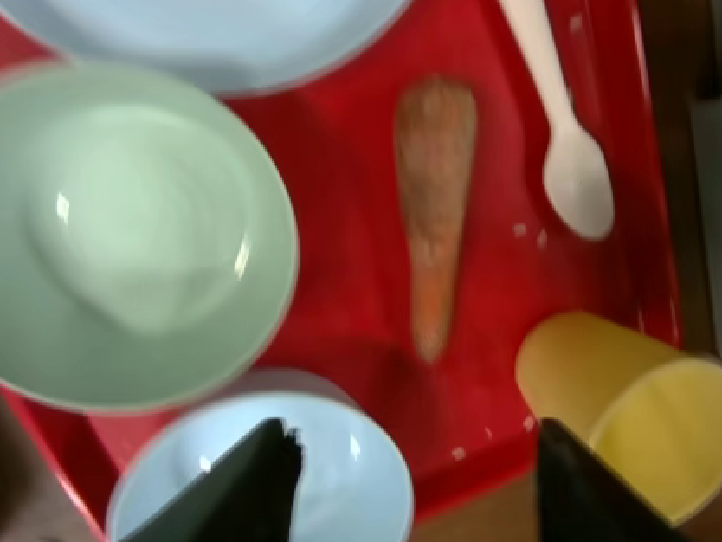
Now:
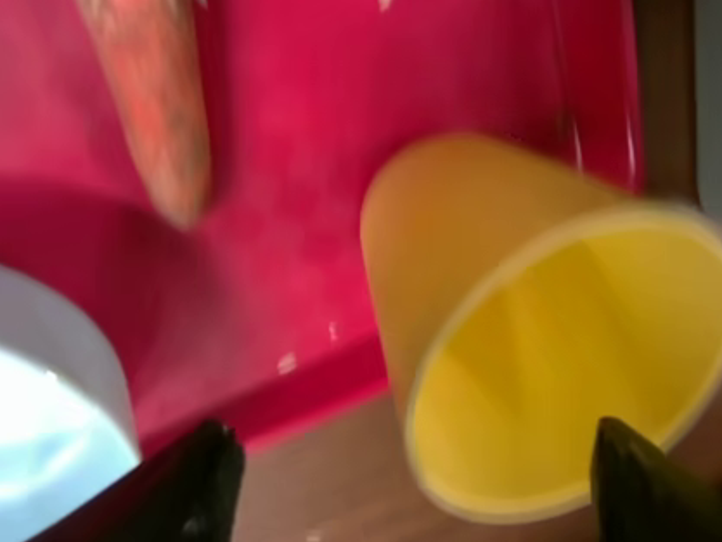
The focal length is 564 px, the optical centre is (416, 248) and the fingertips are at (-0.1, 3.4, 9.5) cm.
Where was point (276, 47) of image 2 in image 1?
[484, 267]
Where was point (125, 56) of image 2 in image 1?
[432, 278]
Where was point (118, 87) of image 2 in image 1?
[419, 292]
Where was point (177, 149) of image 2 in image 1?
[441, 322]
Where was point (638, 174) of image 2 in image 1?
[678, 335]
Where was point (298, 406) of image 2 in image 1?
[461, 485]
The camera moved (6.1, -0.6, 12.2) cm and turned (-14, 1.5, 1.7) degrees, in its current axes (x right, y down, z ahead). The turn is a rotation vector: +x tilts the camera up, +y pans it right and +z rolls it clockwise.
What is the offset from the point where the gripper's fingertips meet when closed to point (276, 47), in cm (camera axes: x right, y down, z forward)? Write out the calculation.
In image 1: (484, 267)
Lens distortion: small
Corrected for the turn = (484, 267) rotated by (14, -1.5, -1.7) degrees = (469, 126)
Parallax in x = 469 - 276 = 193 px
Pixels from centre = 469 - 416 = 53 px
Depth = (focal length · move right - pixels from centre · move ahead) / parallax = (564 · 6.1 - 53 · 12.2) / 193 = (3440.4 - 646.6) / 193 = 2793.8 / 193 = 14.5 cm
Right of the camera = (x - centre x) · depth / focal length = (276 - 416) · 14.5 / 564 = -3.6 cm
Down from the camera = (y - centre y) · depth / focal length = (47 - 248) · 14.5 / 564 = -5.2 cm
From the fingertips = (right, down, depth) - fingertips = (-3.6, -5.2, 14.5) - (-0.1, 3.4, 9.5) = (-3.5, -8.6, 5.0) cm
Between the fingers? no
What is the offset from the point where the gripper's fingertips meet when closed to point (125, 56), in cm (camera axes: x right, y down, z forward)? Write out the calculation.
In image 1: (432, 278)
Lens distortion: small
Corrected for the turn = (432, 278) rotated by (14, -1.5, -1.7) degrees = (416, 139)
Parallax in x = 416 - 125 = 291 px
Pixels from centre = 416 - 416 = 0 px
Depth = (focal length · move right - pixels from centre · move ahead) / parallax = (564 · 6.1 - 0 · 12.2) / 291 = (3440.4 - 0) / 291 = 3440.4 / 291 = 11.8 cm
Right of the camera = (x - centre x) · depth / focal length = (125 - 416) · 11.8 / 564 = -6.1 cm
Down from the camera = (y - centre y) · depth / focal length = (56 - 248) · 11.8 / 564 = -4.0 cm
From the fingertips = (right, down, depth) - fingertips = (-6.1, -4.0, 11.8) - (-0.1, 3.4, 9.5) = (-6.0, -7.4, 2.3) cm
Between the fingers? no
